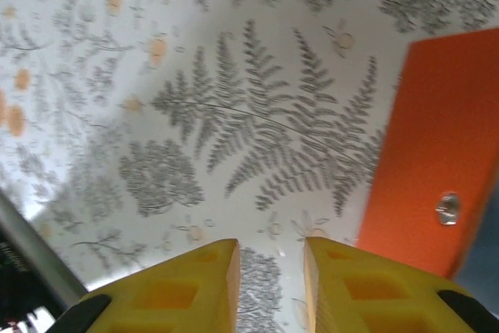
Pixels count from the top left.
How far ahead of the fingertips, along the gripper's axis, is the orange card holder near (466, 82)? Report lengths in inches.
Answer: Still 2 in.
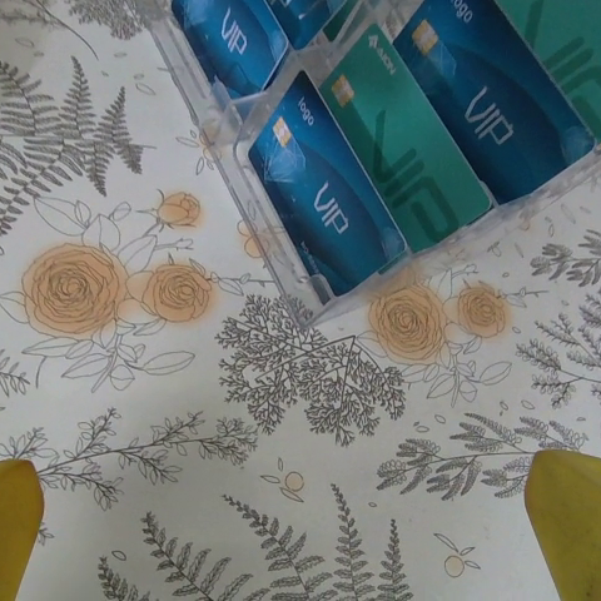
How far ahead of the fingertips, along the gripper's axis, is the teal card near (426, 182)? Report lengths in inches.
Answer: Still 4 in.
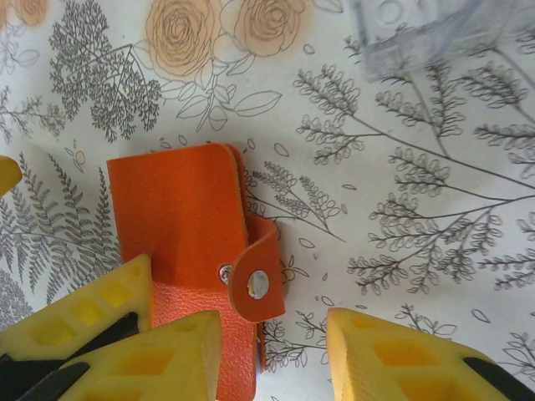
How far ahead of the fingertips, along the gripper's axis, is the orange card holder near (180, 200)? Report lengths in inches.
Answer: Still 2 in.
